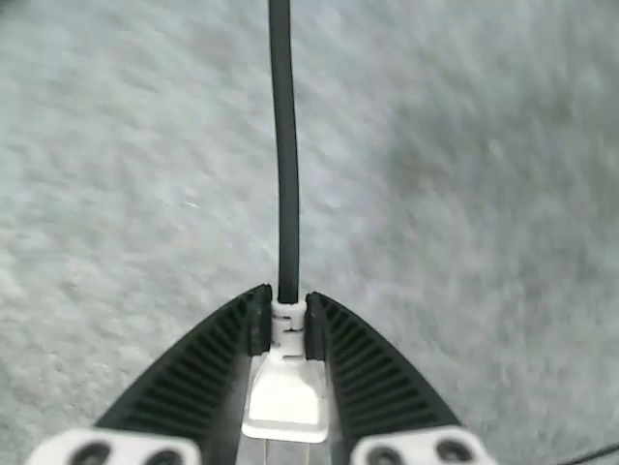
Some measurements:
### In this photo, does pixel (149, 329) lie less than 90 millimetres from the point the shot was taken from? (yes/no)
no

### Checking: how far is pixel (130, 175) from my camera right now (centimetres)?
Around 17.0 centimetres.

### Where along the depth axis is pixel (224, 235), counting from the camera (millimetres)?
Approximately 180 millimetres.

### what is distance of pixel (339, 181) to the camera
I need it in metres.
It's about 0.172 metres away.

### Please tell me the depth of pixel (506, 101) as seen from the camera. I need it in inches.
Somewhere near 6.3 inches.

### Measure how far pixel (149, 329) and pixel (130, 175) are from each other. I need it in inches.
Close to 2.8 inches.

